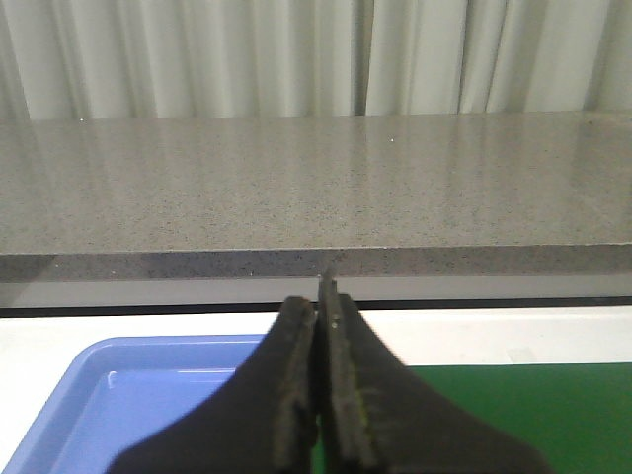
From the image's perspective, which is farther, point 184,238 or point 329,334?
point 184,238

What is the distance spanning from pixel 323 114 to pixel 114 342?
0.82m

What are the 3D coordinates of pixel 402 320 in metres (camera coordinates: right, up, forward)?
(0.109, -0.135, 0.620)

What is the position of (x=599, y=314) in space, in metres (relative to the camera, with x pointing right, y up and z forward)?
(0.356, -0.125, 0.615)

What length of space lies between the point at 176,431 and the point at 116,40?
1205 mm

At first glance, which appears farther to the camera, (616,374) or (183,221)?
(183,221)

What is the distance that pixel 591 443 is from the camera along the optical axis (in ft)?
1.20

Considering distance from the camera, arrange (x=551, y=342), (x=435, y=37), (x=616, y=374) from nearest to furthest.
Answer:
(x=616, y=374)
(x=551, y=342)
(x=435, y=37)

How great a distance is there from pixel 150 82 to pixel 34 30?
0.26m

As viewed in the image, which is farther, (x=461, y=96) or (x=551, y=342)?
(x=461, y=96)

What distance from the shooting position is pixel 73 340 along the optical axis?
58.8 centimetres

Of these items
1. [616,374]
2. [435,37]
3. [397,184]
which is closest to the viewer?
[616,374]

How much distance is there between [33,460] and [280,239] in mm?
333

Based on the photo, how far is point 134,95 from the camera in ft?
3.85

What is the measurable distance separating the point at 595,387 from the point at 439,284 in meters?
0.23

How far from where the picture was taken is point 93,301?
2.069ft

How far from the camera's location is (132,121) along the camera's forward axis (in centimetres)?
115.0

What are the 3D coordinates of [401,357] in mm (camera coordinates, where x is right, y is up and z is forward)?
(97, -164, 557)

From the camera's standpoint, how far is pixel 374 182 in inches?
31.23

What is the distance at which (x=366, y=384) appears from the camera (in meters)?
0.08

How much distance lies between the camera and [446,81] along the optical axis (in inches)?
45.65

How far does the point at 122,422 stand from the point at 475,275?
0.43m

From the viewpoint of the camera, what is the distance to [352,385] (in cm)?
7.8
